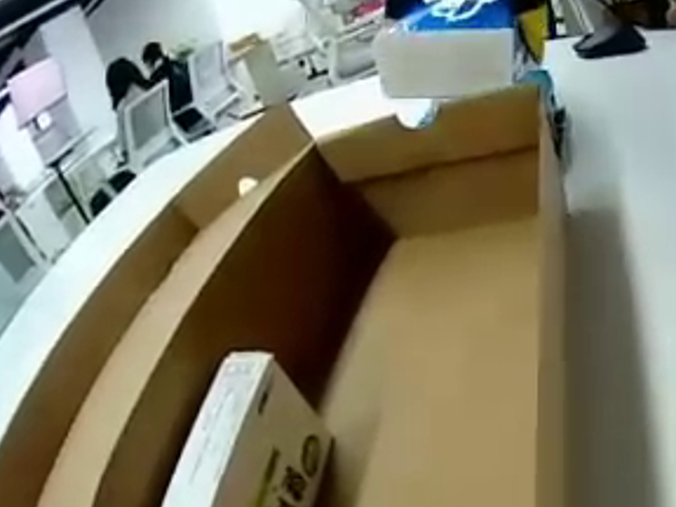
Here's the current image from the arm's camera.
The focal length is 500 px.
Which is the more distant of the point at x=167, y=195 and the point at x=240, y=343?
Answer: the point at x=167, y=195
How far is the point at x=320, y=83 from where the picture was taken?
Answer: about 404.4 centimetres
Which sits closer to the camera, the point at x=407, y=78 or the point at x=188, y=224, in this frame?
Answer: the point at x=407, y=78
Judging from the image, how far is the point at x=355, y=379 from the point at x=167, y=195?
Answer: about 67.4 centimetres
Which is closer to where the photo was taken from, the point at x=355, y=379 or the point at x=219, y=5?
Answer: the point at x=355, y=379
